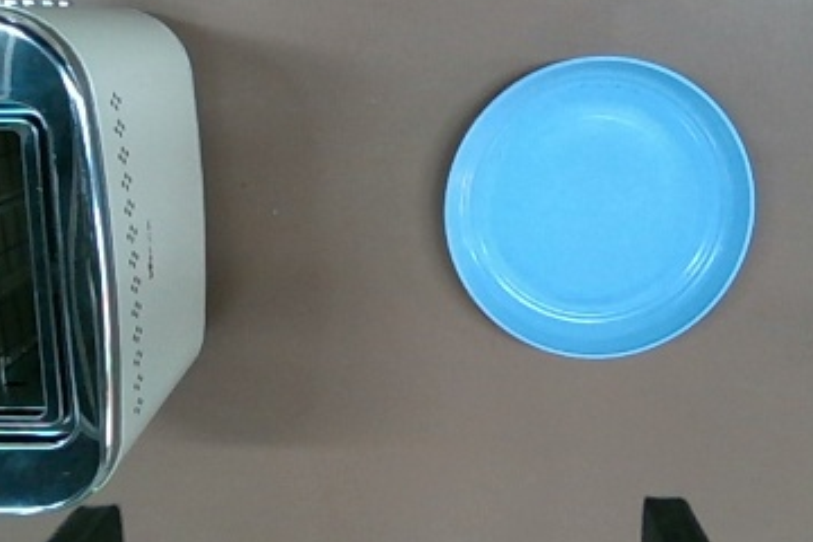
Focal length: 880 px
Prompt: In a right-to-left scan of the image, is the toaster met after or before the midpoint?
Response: after

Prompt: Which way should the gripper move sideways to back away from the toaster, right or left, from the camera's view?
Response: right

